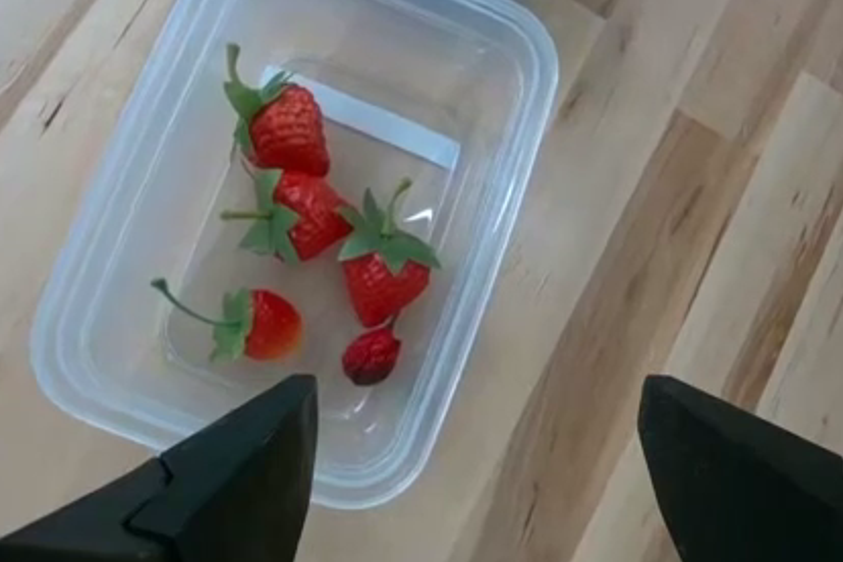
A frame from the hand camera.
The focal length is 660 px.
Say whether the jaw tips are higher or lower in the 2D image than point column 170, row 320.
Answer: The jaw tips are lower in the 2D image.
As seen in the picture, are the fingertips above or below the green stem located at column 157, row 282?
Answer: In the picture, the fingertips are below the green stem located at column 157, row 282.
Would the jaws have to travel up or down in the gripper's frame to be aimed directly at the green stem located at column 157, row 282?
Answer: Shift down.
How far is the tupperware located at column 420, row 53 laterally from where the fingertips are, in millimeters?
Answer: 16 millimeters to the left.
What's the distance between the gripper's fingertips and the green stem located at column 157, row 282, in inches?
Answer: The gap is 6.7 inches.
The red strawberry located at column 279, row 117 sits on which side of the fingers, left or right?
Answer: Hmm, left.
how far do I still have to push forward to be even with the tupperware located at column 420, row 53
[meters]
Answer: Roughly 0.192 meters ahead of the tips.
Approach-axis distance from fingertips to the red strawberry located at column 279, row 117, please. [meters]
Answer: 0.137 meters more.
